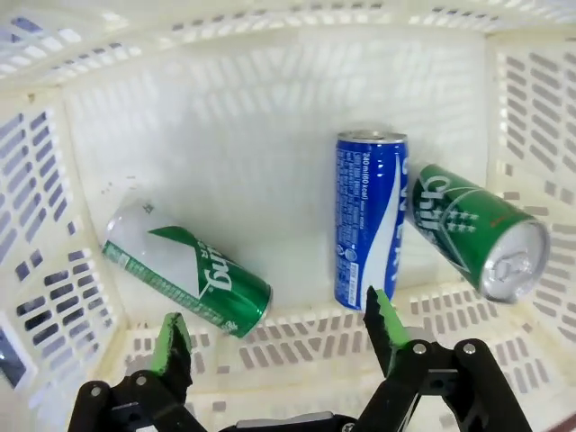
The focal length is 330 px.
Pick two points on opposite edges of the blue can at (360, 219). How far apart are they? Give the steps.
Actual size ≈ 4.8 cm
Edges: (335, 219), (403, 221)
Apparent size = sqrt((403 - 335)^2 + (221 - 219)^2) = 68 px
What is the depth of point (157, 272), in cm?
21.6
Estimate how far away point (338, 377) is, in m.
0.22
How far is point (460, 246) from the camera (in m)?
0.17
